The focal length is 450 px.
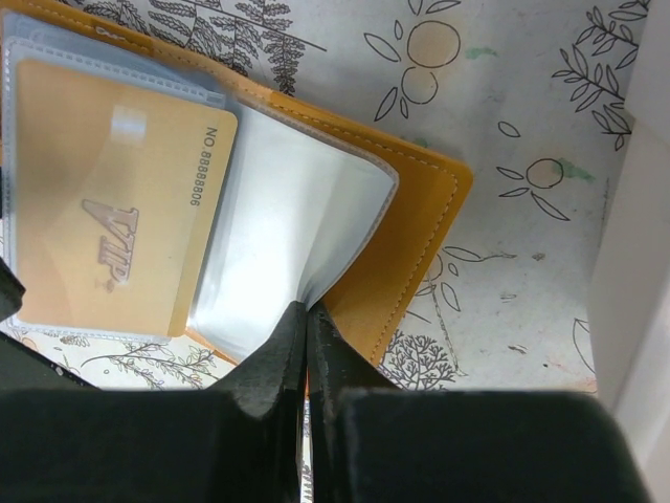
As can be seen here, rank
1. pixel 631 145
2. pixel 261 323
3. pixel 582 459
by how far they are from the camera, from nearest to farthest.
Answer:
1. pixel 582 459
2. pixel 631 145
3. pixel 261 323

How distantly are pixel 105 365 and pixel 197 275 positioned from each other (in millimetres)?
102

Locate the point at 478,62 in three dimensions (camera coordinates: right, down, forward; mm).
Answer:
(35, -46, 112)

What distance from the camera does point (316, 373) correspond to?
0.086 metres

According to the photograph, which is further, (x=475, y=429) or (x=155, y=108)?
(x=155, y=108)

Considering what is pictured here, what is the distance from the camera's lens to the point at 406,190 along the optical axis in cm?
13.0

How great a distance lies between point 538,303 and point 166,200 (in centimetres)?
11.2

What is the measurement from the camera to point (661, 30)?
0.312 ft

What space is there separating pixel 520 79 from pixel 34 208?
0.430 feet

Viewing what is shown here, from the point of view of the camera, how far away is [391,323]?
0.487 feet

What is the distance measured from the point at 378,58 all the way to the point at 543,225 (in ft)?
0.204

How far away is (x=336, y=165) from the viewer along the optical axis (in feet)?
0.410

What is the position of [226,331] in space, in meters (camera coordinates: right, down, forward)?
(-0.040, 0.029, 0.164)

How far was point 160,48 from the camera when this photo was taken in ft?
0.437

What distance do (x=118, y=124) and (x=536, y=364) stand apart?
138 millimetres

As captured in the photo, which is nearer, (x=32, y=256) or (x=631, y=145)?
(x=631, y=145)

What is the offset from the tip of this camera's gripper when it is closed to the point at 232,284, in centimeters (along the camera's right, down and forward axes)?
(-2.6, -0.9, 0.4)

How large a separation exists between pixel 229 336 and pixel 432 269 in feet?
0.253

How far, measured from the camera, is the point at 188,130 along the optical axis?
0.121 m

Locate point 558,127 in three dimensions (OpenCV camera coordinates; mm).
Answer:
(54, -30, 113)

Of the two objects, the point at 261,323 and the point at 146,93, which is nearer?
the point at 146,93

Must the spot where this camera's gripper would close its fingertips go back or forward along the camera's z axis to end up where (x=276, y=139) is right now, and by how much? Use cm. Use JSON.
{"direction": "back", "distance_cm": 2.1}

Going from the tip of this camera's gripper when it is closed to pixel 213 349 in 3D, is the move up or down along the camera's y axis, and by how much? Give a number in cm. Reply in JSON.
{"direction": "down", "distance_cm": 2.0}

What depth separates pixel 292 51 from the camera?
12.4cm

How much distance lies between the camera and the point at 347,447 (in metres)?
0.032

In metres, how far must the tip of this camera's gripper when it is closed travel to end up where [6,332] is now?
0.184

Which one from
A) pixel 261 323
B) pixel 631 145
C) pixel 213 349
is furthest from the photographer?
pixel 213 349
